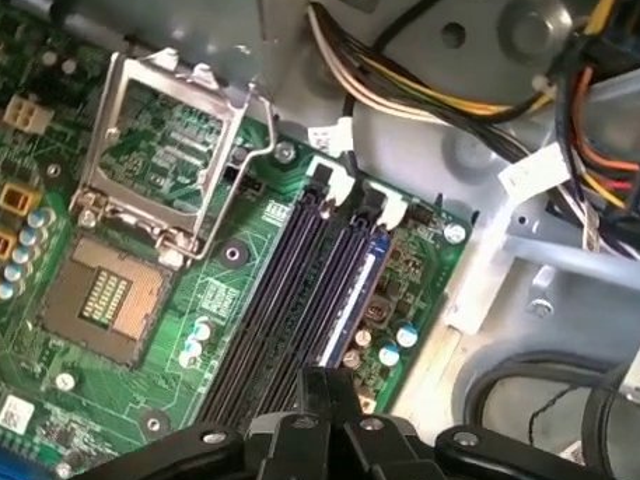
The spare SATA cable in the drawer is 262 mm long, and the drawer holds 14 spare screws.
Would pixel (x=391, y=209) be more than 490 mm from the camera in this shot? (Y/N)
N
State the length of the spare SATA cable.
The spare SATA cable is 262 mm long.
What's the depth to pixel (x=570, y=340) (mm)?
239 mm
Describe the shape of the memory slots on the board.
The memory slots are long, narrow and straight.
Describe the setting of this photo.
The photo shows the inside of a metal computer case with a green circuit board mounted in it.
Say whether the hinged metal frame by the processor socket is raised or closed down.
The hinged metal frame is raised, leaving the socket uncovered.
